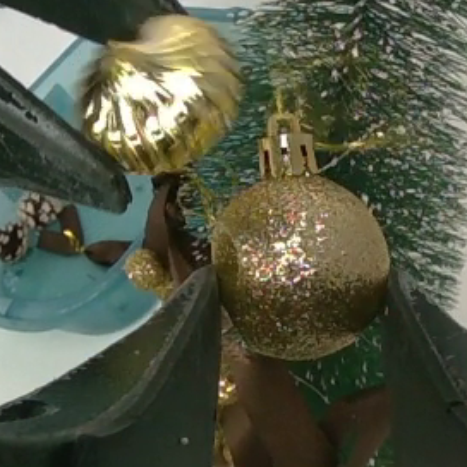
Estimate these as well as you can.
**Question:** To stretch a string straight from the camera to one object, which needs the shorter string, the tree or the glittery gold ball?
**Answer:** the glittery gold ball

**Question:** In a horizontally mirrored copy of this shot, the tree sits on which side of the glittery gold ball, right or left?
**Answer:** left

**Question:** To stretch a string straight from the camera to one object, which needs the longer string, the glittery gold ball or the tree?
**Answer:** the tree

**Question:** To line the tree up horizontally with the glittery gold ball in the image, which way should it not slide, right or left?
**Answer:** right

